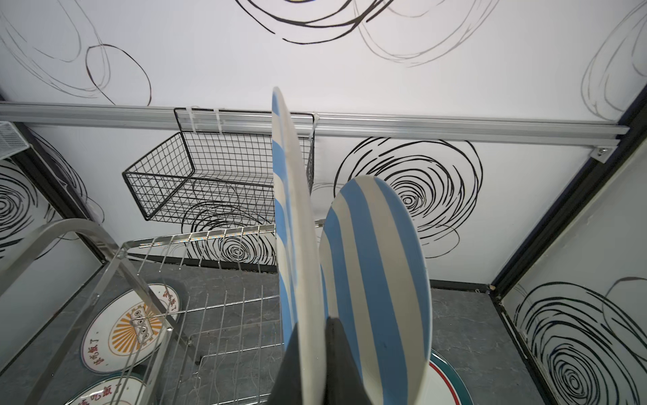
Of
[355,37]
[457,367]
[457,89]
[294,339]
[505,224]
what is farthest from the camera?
[505,224]

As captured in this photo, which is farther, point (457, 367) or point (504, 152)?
point (457, 367)

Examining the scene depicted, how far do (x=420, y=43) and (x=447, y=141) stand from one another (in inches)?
6.88

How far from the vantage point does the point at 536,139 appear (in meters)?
0.398

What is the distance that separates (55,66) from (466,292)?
1044mm

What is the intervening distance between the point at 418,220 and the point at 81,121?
0.744m

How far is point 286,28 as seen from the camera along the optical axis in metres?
0.357

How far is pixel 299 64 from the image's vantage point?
38.4 cm

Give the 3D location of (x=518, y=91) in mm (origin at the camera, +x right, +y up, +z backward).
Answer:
(334, 169, -371)

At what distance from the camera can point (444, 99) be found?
391 mm

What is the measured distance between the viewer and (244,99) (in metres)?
0.427

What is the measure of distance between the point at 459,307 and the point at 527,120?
431 millimetres

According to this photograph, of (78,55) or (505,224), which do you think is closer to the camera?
(78,55)

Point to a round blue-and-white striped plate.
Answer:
[290, 211]

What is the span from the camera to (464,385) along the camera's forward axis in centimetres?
43.9

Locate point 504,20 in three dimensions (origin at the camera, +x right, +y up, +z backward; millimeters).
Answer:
(271, 243, -324)

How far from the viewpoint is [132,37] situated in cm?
39.1

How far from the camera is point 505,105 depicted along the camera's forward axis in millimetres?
385
